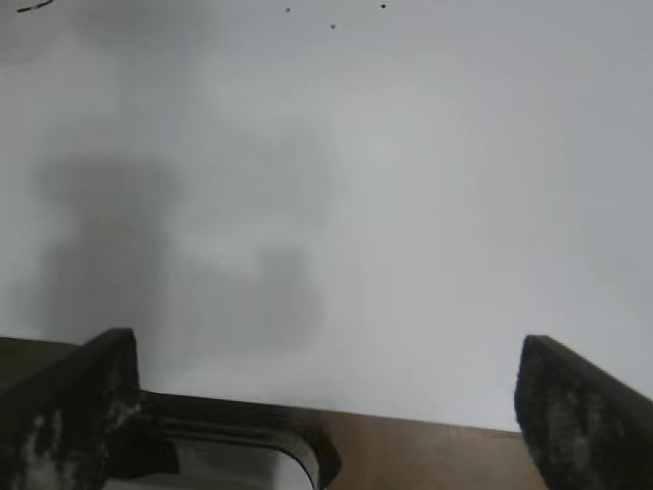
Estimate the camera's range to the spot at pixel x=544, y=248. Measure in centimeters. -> about 31.4 centimeters
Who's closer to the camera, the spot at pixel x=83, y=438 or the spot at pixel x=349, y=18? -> the spot at pixel x=83, y=438
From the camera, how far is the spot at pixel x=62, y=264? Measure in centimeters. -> about 32.7 centimeters
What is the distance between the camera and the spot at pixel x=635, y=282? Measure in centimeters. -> about 30.7 centimeters
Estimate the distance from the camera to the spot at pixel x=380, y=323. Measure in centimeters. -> about 31.0 centimeters
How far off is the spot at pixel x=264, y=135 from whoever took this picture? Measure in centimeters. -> about 33.9 centimeters
